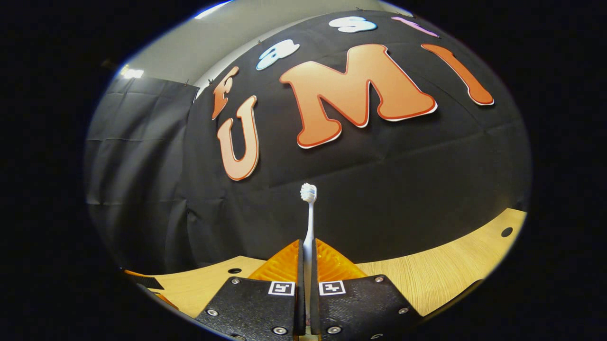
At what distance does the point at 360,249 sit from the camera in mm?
325

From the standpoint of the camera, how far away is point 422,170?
0.25 meters

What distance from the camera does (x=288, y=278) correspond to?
0.244 ft

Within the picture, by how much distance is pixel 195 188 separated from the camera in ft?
2.05

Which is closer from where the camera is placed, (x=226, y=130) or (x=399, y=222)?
(x=399, y=222)

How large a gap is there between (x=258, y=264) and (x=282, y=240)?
0.566ft

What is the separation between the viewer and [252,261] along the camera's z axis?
0.48 meters

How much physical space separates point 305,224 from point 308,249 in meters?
0.28

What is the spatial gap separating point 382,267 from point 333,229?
186 millimetres

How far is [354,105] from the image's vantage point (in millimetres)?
297

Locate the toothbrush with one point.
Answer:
(308, 222)

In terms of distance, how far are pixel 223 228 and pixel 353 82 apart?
2.513 ft

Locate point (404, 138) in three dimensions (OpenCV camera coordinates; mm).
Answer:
(206, -85, 259)

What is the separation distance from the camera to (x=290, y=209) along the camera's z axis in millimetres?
412

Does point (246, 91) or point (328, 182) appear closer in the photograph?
point (328, 182)

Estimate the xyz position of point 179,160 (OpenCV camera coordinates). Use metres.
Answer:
(-0.720, -0.092, 0.637)

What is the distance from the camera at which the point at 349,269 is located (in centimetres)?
8.3

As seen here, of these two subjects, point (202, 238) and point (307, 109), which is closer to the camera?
point (307, 109)
